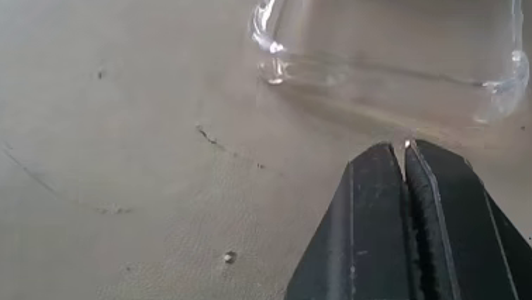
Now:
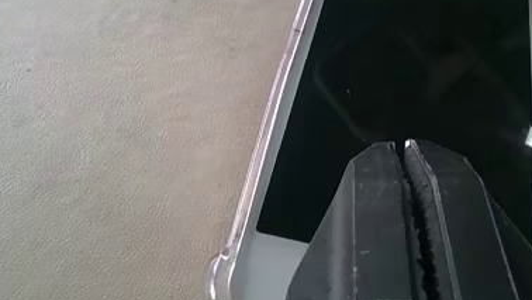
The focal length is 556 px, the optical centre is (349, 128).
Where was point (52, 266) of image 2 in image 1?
[99, 13]
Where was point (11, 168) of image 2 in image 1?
out of view
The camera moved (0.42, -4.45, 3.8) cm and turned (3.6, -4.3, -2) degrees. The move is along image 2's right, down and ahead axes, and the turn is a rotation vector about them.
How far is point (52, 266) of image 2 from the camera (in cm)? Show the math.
Match in image 1: (99, 13)
Lens distortion: small
Corrected for the turn = (99, 13) rotated by (-3.6, 4.3, 2) degrees = (153, 44)
Shift in y = 44 - 266 = -222 px
Pixels from centre = 44 - 128 = -84 px
Depth = (focal length * move down - pixels from centre * move ahead) / shift = (556 * (-4.45) - (-84) * 3.8) / (-222) = (-2474.2 - (-319.2)) / (-222) = -2155 / (-222) = 9.7 cm
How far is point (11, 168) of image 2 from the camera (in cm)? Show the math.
Match in image 1: out of view, so can't triangulate
Estimated depth ~ 10.6 cm
